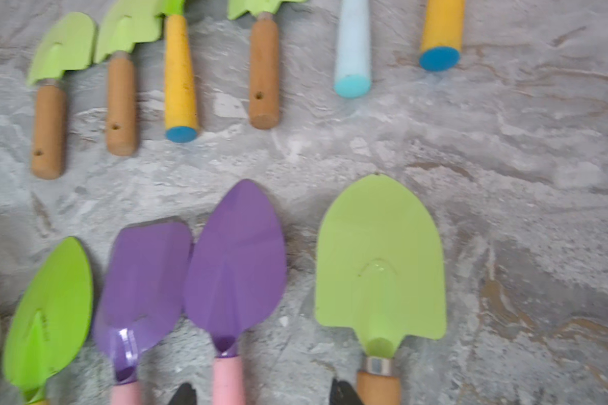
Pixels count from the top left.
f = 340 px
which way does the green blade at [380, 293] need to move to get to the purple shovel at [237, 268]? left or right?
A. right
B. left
B. left
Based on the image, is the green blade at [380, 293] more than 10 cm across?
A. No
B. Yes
A. No
